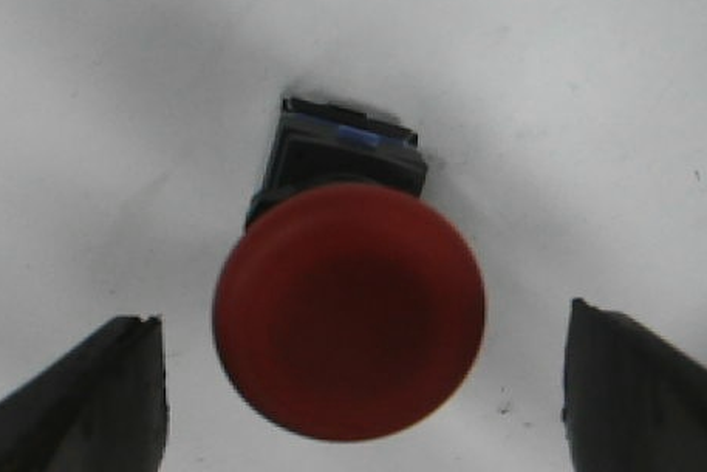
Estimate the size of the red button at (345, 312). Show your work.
True size ≈ 3.8 cm
Edge pixels: (214, 312), (484, 312)
Size in the image = 484 - 214 = 270 px
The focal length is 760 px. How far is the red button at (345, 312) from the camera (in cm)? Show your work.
Distance from the camera = focal length × true size / size in the image = 760 × 3.8 / 270 = 10.7 cm
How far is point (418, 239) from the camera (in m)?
0.102
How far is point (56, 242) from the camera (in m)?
0.175
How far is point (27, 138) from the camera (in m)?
0.167
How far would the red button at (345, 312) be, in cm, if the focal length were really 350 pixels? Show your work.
Distance from the camera = focal length × true size / size in the image = 350 × 3.8 / 270 = 4.9 cm
